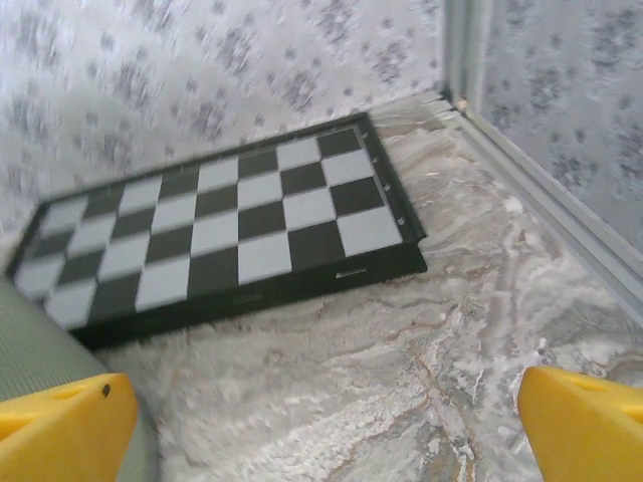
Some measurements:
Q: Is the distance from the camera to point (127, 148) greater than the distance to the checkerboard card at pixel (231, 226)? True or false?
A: True.
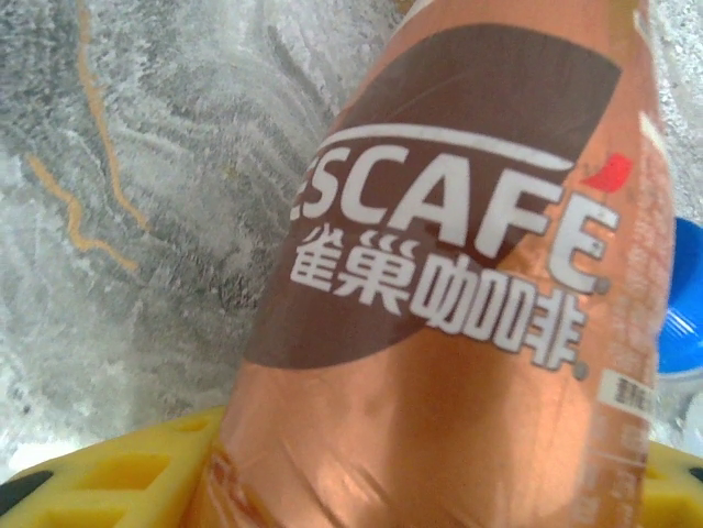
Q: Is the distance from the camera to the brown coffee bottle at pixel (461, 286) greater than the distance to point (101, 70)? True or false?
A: False.
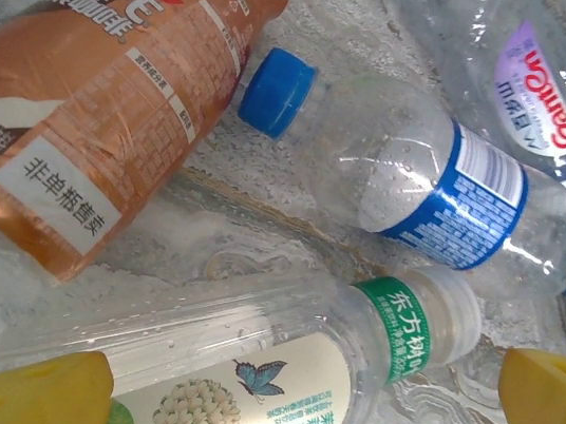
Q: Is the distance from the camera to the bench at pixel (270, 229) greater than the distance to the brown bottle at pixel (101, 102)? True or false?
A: True.
